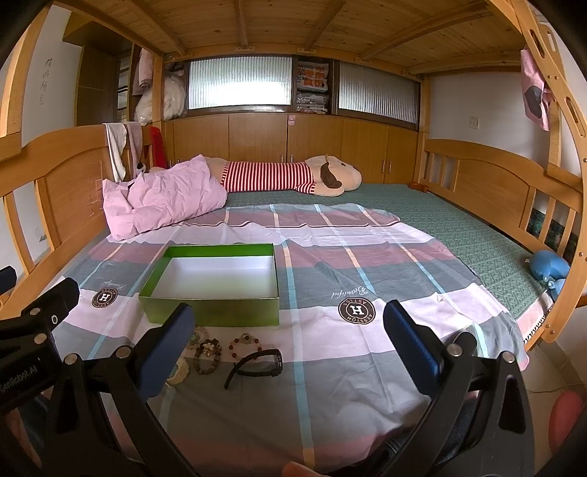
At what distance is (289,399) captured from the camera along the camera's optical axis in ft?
0.90

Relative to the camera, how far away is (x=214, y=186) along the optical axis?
0.94 meters

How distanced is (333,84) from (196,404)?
1751mm

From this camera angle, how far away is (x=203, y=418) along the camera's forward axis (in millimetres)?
228

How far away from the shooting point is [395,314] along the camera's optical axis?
0.308 feet

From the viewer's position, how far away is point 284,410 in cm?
25.5

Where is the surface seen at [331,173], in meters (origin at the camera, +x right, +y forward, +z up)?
(0.230, 1.217, 0.367)

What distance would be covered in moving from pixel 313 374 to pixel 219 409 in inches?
6.24

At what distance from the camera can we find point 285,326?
1.354 feet

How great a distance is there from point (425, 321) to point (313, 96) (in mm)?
1674

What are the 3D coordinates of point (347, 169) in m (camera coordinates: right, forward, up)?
(0.341, 1.285, 0.416)

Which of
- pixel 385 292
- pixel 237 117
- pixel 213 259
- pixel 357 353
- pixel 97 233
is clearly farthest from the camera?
pixel 237 117

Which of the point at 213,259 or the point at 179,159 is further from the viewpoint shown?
the point at 179,159

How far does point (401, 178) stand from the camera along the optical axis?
1623 millimetres

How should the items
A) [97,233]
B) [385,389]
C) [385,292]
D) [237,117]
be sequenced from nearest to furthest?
[385,389], [385,292], [97,233], [237,117]

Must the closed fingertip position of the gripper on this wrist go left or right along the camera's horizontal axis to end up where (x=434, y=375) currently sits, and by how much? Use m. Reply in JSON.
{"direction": "right", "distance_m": 0.050}

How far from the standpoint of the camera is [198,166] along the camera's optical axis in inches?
37.81

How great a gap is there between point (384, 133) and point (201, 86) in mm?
1349

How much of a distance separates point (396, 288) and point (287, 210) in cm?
59.1

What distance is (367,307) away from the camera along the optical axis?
1.493ft

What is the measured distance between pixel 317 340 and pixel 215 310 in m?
0.19

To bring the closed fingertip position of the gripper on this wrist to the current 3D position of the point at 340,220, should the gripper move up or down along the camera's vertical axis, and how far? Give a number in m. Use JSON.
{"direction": "up", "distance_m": 0.110}

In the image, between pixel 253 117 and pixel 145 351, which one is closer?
pixel 145 351

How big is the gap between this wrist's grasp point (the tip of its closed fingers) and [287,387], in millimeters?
253

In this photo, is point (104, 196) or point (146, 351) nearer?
point (146, 351)

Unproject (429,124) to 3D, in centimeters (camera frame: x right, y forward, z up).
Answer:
(109.5, 136.7, 89.5)

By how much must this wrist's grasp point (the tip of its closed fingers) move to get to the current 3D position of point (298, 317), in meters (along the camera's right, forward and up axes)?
(0.015, 0.304, -0.121)
